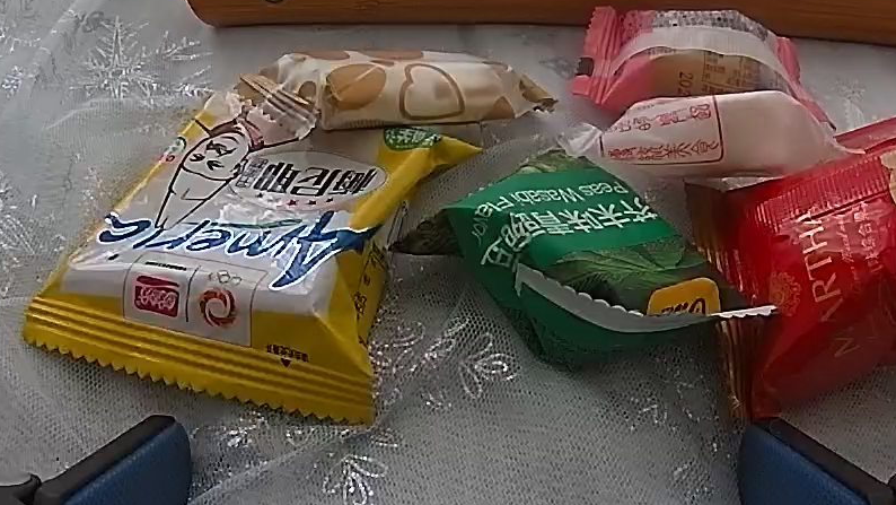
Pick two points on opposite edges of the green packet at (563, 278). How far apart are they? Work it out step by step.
Actual span ≈ 3.6 cm
Edges: (522, 336), (630, 187)
Apparent span = √((630 − 522)² + (336 − 187)²) = 184 px
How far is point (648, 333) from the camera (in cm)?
14.6
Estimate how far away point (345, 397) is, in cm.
14.4
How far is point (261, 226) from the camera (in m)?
0.16
